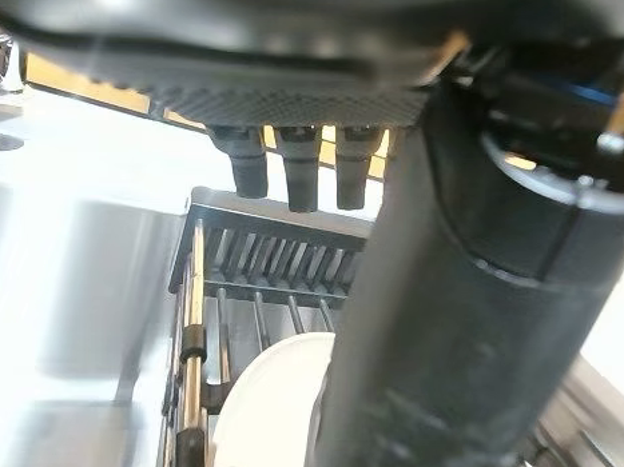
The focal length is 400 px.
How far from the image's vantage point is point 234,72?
61mm

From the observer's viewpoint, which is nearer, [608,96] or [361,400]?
[608,96]

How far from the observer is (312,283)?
15.55 inches

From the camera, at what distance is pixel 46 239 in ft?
1.08

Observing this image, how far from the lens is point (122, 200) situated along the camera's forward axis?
33.2 cm

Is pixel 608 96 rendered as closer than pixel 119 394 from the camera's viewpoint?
Yes

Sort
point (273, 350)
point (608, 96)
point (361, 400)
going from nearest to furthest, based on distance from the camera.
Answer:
point (608, 96)
point (361, 400)
point (273, 350)

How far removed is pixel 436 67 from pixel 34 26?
0.05m

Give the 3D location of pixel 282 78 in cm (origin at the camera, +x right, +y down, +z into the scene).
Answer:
(-0.4, -2.4, 6.2)

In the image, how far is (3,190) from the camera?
31.1cm

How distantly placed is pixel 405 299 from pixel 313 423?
0.188ft

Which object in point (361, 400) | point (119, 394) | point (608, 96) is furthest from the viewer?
point (119, 394)

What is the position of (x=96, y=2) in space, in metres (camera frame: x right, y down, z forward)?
(-0.026, -0.028, 0.052)

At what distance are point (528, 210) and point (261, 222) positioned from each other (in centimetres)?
32.2

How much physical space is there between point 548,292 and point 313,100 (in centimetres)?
4.7

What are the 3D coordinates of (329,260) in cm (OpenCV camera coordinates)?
(1.7, 2.7, 39.1)

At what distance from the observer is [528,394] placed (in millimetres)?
60

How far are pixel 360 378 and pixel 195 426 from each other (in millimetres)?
172

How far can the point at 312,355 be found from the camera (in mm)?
276

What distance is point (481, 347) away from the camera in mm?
56

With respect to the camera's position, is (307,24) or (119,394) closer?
(307,24)

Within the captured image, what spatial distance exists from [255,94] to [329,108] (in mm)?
13

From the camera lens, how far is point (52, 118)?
36.4 cm
